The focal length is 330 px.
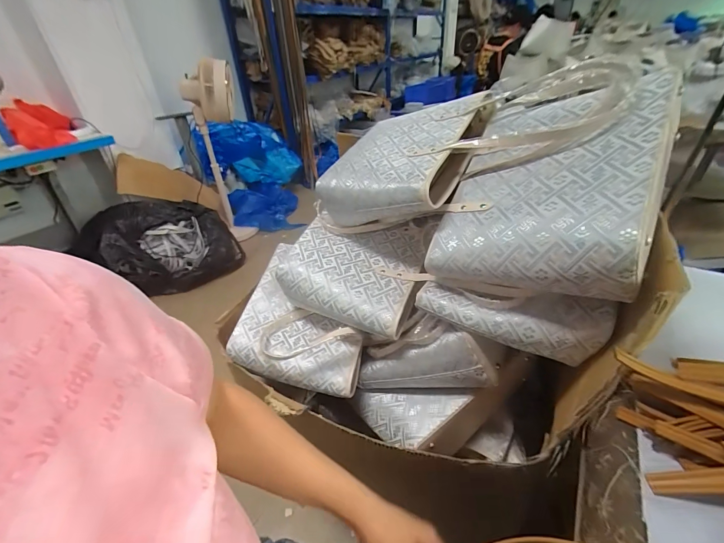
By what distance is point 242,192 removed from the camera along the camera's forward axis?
225.3cm

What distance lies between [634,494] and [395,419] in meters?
0.344

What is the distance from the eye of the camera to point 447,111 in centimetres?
65.4

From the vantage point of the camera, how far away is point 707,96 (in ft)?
3.815

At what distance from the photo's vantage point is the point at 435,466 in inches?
20.33

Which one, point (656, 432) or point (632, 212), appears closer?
point (656, 432)

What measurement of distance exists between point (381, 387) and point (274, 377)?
8.09 inches

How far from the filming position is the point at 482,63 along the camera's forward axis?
242.4 cm

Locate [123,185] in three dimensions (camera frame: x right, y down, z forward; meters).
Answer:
(-1.337, -0.483, 1.863)

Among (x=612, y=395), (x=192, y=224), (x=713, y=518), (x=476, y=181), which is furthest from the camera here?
(x=192, y=224)

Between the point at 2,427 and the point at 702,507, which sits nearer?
the point at 2,427

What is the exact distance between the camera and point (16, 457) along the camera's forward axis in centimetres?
13.4

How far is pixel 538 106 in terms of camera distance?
0.558 meters

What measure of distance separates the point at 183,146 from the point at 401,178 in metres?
2.141

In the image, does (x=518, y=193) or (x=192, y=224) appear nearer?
(x=518, y=193)

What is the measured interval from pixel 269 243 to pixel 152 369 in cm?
203.8

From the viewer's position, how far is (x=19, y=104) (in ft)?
5.585

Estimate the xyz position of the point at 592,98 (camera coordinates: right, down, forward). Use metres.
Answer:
(0.336, -0.252, 0.485)

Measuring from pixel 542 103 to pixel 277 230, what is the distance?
192.0cm

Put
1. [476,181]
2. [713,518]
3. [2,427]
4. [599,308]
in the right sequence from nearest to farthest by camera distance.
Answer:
[2,427]
[713,518]
[599,308]
[476,181]

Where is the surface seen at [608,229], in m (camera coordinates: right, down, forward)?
(0.273, -0.047, 0.368)

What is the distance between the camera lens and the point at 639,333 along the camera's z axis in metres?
0.365

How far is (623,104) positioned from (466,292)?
1.023 ft
